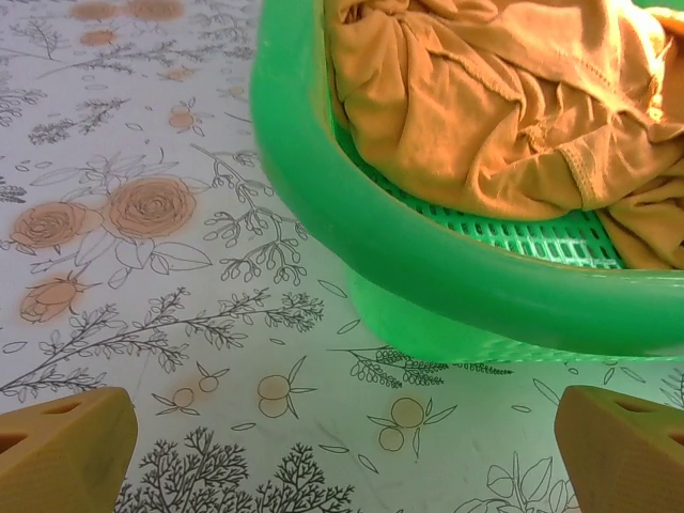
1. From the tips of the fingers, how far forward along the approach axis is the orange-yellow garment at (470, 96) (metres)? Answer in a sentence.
Depth-wise, along the approach, the orange-yellow garment at (470, 96) lies in front of the fingers by 0.150 m.
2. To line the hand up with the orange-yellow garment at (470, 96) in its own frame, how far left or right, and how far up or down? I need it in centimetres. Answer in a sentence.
The in-plane displacement from the gripper axis to the orange-yellow garment at (470, 96) amounts to 6.2 cm right and 5.1 cm up.
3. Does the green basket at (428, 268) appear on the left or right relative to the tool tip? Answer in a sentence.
From the hand's current position, the green basket at (428, 268) is to the right.
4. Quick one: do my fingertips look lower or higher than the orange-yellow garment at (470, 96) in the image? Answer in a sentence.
The fingertips are lower in the image.
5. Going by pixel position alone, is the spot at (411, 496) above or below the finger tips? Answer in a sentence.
The spot at (411, 496) appears below the finger tips in the image.
